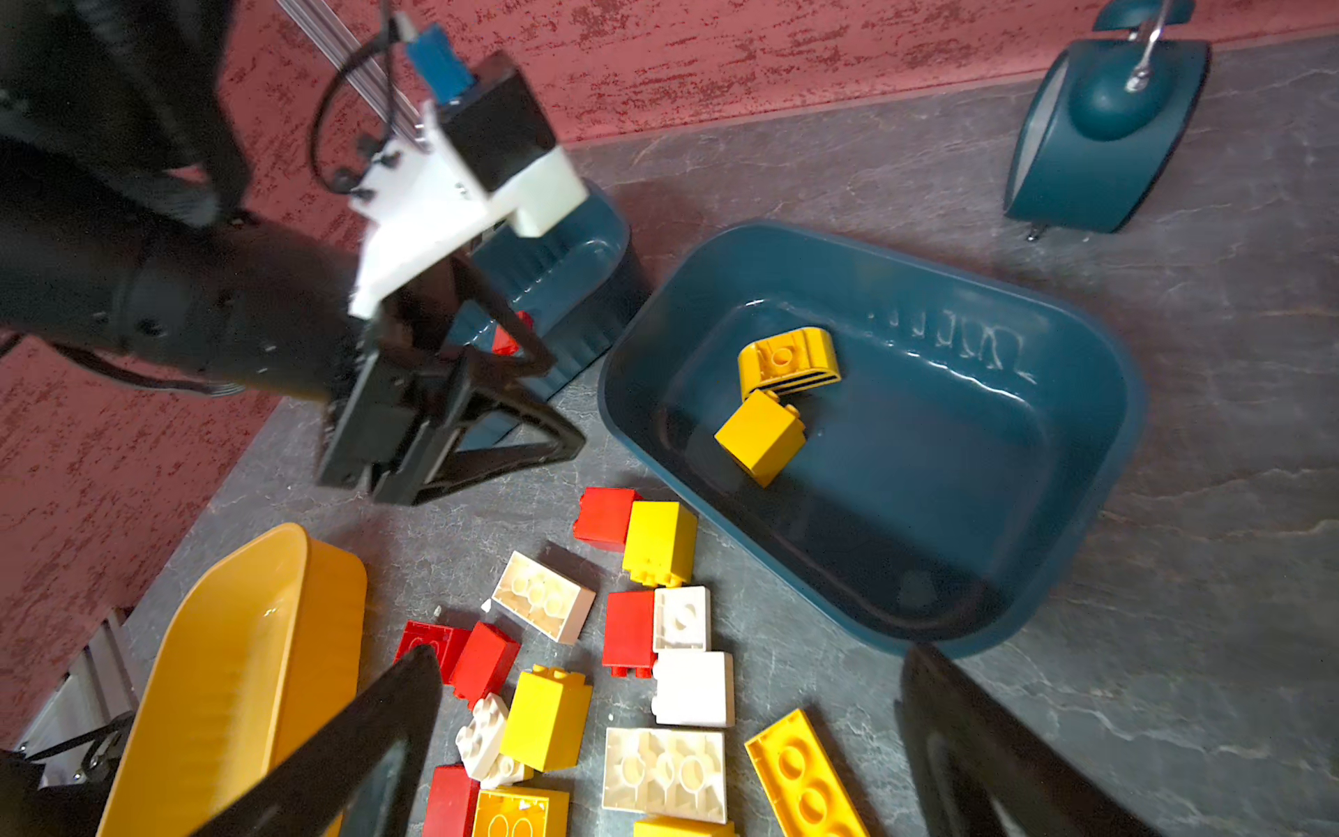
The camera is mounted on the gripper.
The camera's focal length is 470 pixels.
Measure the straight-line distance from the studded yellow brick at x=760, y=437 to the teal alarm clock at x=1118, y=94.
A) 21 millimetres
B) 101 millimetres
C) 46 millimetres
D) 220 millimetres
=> D
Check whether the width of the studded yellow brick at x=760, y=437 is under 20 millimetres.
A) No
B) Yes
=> A
